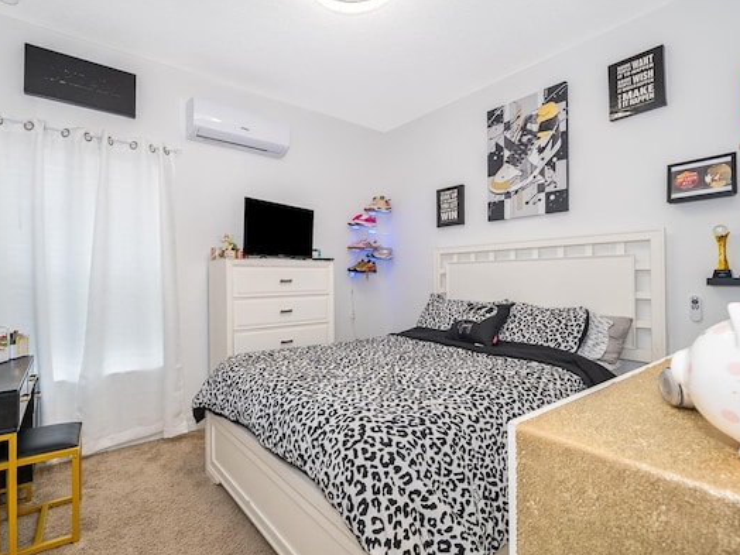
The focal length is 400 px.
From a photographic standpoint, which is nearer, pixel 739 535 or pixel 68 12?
pixel 739 535

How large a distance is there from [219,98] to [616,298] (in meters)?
3.23

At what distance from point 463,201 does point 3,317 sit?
3.37m

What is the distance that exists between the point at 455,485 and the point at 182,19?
2.89m

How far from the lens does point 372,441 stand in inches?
46.9

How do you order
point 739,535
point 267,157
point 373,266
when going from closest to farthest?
point 739,535, point 267,157, point 373,266

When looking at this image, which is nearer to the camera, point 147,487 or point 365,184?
point 147,487

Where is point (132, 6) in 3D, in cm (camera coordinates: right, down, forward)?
(-141, -161, 227)

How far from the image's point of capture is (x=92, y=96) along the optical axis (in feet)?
8.37

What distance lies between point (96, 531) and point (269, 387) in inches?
41.1

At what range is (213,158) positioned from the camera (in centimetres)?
315

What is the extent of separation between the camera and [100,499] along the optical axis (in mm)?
1995

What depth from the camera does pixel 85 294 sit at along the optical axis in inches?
100

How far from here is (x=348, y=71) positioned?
3.06 metres

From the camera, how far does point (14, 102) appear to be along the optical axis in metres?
2.33

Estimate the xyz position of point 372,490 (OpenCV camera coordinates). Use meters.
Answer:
(0.00, 0.59, 1.11)

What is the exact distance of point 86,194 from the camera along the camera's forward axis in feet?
8.37

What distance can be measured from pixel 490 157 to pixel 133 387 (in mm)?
3214

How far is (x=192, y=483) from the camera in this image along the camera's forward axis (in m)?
2.17

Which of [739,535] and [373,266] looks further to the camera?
[373,266]

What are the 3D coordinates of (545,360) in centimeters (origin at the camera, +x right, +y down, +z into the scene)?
(89, 43, 212)

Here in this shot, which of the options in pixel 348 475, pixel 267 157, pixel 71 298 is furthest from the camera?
pixel 267 157

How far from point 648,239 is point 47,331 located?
12.1 feet
